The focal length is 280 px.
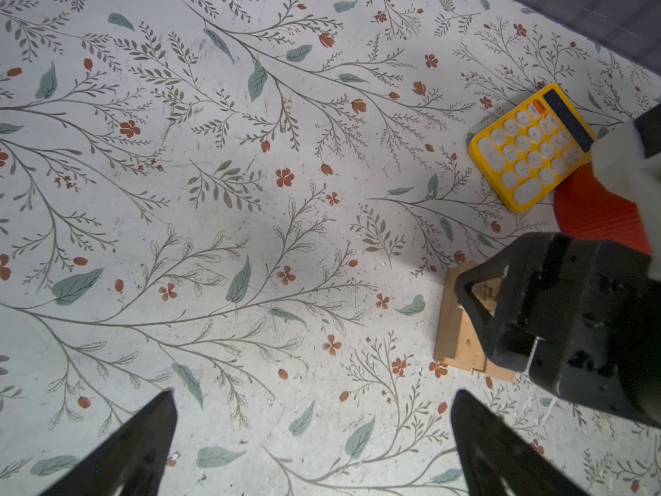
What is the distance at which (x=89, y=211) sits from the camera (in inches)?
7.66

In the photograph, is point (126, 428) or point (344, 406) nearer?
point (126, 428)

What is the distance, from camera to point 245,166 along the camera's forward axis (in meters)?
0.233

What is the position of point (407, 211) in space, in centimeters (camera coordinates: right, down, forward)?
(7.1, -3.2, 26.4)

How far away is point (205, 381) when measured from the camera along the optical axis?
0.192 metres

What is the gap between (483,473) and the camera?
83 millimetres

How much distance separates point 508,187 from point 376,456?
0.846ft

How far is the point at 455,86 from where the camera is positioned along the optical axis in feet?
1.028

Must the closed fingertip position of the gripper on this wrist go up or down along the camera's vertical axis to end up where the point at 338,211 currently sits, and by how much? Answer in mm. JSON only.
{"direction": "up", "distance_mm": 81}

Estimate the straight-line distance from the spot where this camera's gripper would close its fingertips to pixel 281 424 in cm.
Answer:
12.8

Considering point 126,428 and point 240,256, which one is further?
point 240,256

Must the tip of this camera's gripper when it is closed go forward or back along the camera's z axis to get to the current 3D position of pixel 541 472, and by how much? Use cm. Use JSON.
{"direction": "back", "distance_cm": 2.8}

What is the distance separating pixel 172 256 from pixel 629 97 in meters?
0.568

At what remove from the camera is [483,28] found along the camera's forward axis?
0.346 meters

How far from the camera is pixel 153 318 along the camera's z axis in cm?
19.1

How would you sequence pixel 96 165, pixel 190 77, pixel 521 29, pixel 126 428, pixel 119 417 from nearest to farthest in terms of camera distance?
pixel 126 428, pixel 119 417, pixel 96 165, pixel 190 77, pixel 521 29

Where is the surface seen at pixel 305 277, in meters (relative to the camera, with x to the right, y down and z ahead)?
(-0.021, 0.023, 0.226)

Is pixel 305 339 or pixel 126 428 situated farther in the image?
pixel 305 339

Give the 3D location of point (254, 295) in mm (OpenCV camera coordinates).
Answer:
(-60, 34, 213)

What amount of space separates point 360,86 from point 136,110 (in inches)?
8.02

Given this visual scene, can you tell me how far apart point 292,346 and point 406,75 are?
0.279m

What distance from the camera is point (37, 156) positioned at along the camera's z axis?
0.634ft

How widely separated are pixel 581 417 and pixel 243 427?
0.295 m

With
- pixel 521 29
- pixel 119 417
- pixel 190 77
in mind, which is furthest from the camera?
pixel 521 29

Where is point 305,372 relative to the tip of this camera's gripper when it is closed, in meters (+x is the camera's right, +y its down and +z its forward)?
(-0.013, 0.037, 0.117)

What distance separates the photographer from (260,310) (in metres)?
0.212

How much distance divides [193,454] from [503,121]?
390 mm
